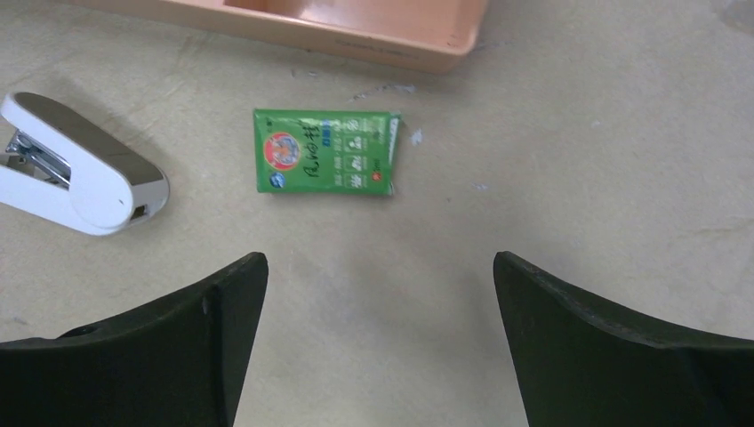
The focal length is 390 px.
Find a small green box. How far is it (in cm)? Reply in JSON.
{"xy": [325, 150], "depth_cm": 15.5}
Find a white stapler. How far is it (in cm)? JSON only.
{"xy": [76, 178], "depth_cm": 15.0}
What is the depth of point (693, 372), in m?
0.054
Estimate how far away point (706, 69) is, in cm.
16.8
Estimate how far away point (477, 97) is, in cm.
17.0
